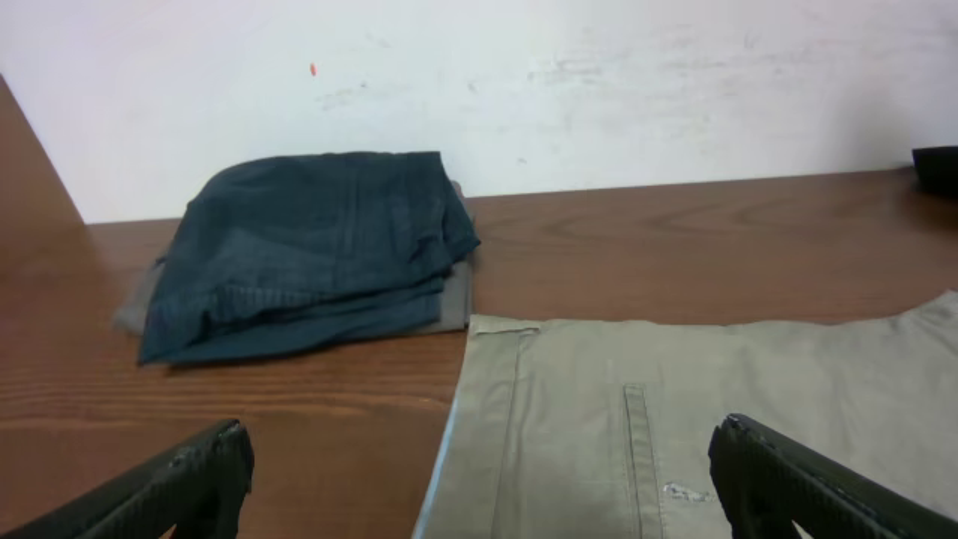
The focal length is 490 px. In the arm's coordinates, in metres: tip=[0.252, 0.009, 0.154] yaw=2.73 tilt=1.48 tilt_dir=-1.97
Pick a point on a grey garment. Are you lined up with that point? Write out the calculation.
Grey garment: pixel (593, 402)
Where the gripper would land, going straight down: below the picture
Offset right in the picture ≈ 0.065 m
Offset up in the picture ≈ 0.164 m
Picture right, in the arm's axes = (cos(yaw), sin(yaw)) = (cos(2.73), sin(2.73)) = (-0.916, 0.400)
Picture up, in the arm's axes = (-sin(yaw), cos(yaw)) = (-0.400, -0.916)
Move = offset right × picture right + offset up × picture up = 0.065 × (-0.916, 0.400) + 0.164 × (-0.400, -0.916) = (-0.125, -0.124) m
Target = tip + move = (0.252, 0.009) + (-0.125, -0.124) = (0.127, -0.115) m
Length of the move = √((-0.125)² + (-0.124)²) = 0.176 m
Lined up (within 0.02 m)? 0.176 ≥ 0.02, so no
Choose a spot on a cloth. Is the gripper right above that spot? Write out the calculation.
Cloth: pixel (321, 240)
Where the gripper would land, going straight down: below the picture
Offset right in the picture ≈ -0.149 m
Offset up in the picture ≈ 0.314 m
Picture right, in the arm's axes = (cos(yaw), sin(yaw)) = (cos(2.73), sin(2.73)) = (-0.916, 0.400)
Picture up, in the arm's axes = (-sin(yaw), cos(yaw)) = (-0.400, -0.916)
Move = offset right × picture right + offset up × picture up = -0.149 × (-0.916, 0.400) + 0.314 × (-0.400, -0.916) = (0.011, -0.347) m
Target = tip + move = (0.252, 0.009) + (0.011, -0.347) = (0.263, -0.338) m
Length of the move = √(0.011² + (-0.347)²) = 0.347 m
Lined up (within 0.02 m)? 0.347 ≥ 0.02, so no
